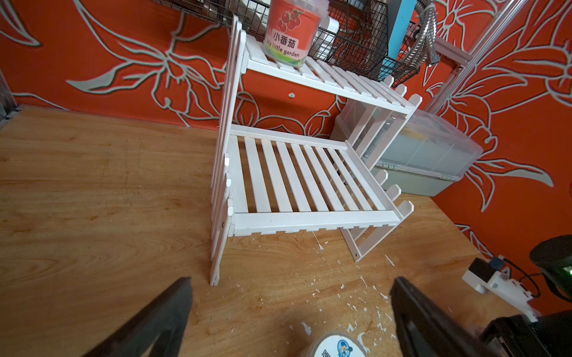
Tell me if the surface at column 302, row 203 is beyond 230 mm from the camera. Yes.
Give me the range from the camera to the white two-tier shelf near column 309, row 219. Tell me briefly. It's roughly 265 mm from the lens.
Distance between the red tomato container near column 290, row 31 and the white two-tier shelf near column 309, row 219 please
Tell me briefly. Around 209 mm, point to point.
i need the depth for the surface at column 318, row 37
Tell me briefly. Around 371 mm.
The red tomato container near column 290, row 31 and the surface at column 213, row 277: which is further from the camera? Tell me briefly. The farther one is the surface at column 213, row 277.
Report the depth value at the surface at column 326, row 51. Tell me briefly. Roughly 406 mm from the viewpoint.
